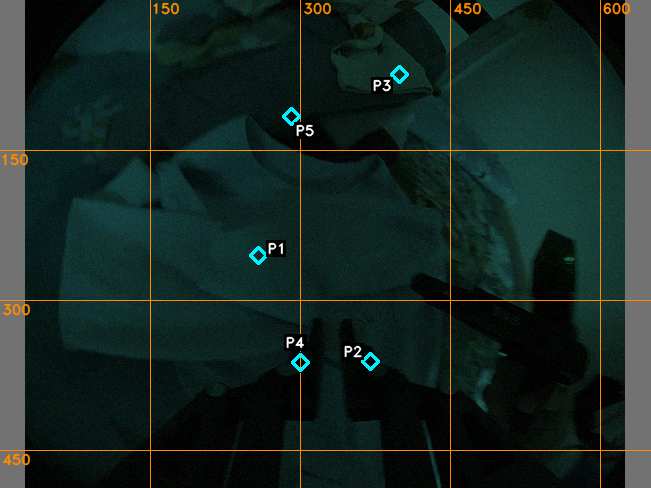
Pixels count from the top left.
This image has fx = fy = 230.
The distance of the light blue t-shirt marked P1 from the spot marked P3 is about 21.0 centimeters.
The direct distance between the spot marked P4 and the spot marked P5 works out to 17.6 centimeters.
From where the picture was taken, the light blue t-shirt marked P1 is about 16.1 centimeters away.
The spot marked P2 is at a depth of 8.6 centimeters.
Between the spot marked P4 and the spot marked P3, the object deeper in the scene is the spot marked P3.
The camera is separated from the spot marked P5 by 16.1 centimeters.
